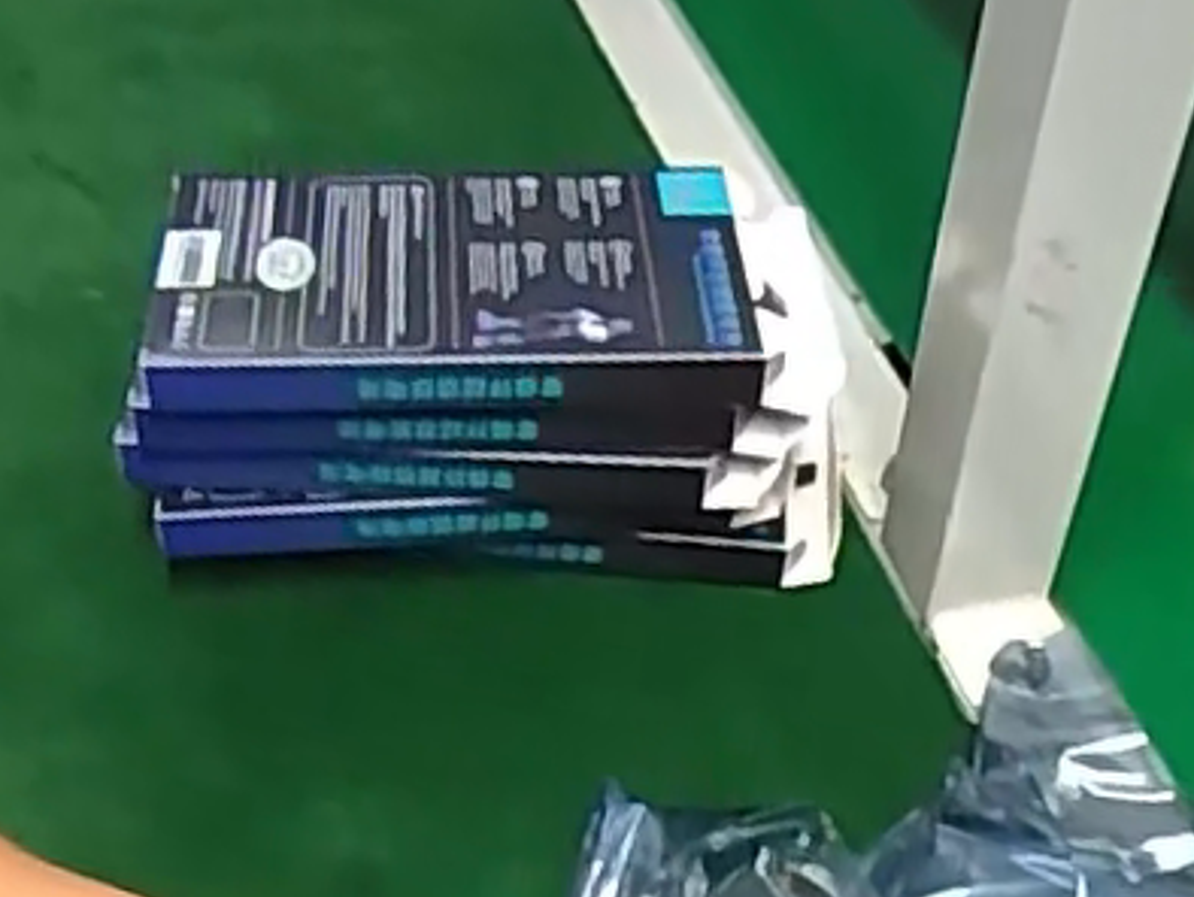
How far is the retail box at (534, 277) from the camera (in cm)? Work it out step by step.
Endpoints: (148, 295), (826, 295)
True size ~ 19.4 cm
Size in the image = 826 - 148 = 678 px
Focal length ~ 1710 px
Distance from the camera = focal length * true size / size in the image = 1710 * 19.4 / 678 = 48.9 cm
